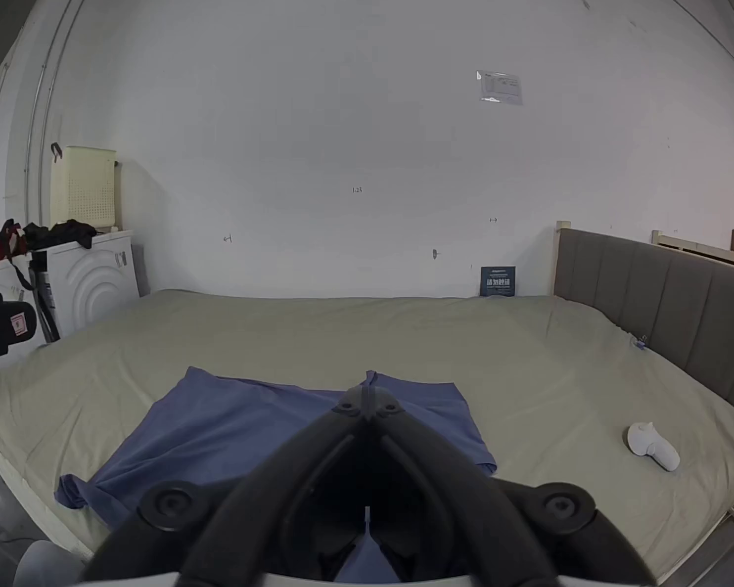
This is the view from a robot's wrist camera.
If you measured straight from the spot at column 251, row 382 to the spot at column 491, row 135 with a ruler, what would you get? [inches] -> ~51.0 in.
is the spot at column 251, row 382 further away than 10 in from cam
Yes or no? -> Yes.
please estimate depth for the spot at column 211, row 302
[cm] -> ~111.5 cm.
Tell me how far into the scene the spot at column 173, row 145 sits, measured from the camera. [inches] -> ~43.8 in.
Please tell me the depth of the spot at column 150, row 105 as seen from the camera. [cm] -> ~103.7 cm.
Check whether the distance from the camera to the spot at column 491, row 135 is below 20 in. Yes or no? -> No.
